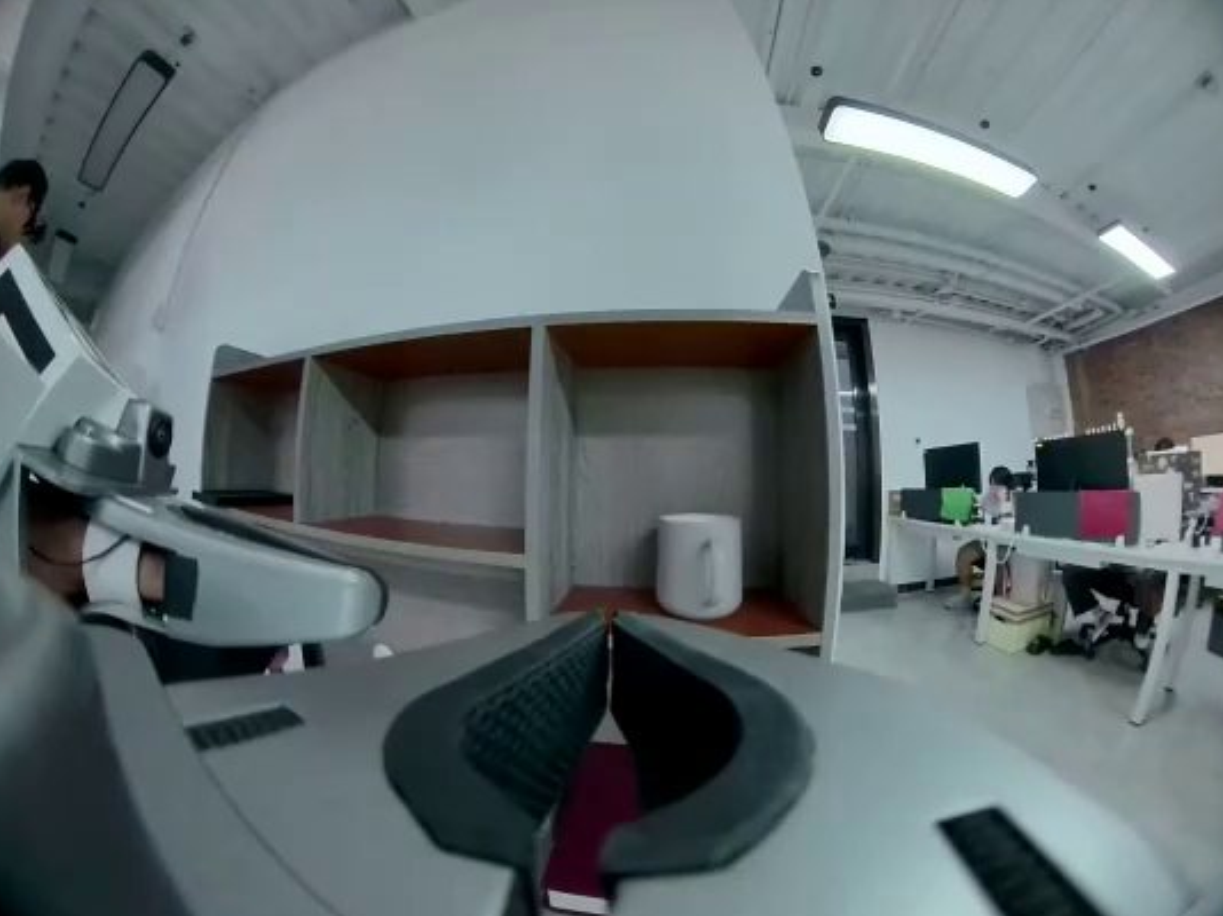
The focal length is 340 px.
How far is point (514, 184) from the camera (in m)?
0.462
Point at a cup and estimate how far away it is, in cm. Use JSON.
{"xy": [699, 566], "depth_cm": 29.4}
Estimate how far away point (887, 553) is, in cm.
264.9
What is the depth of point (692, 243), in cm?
41.9
